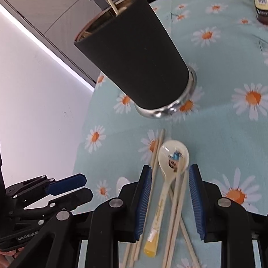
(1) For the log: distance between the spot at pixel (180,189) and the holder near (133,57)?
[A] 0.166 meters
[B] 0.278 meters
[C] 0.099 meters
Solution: A
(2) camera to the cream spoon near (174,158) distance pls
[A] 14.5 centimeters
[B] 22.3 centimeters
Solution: B
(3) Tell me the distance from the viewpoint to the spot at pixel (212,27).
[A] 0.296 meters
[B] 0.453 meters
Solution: A
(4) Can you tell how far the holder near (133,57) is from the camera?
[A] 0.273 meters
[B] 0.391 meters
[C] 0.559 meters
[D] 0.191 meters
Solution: D
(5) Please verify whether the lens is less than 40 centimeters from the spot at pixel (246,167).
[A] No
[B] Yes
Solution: B
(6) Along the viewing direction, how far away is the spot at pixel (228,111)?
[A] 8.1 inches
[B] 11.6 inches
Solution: A
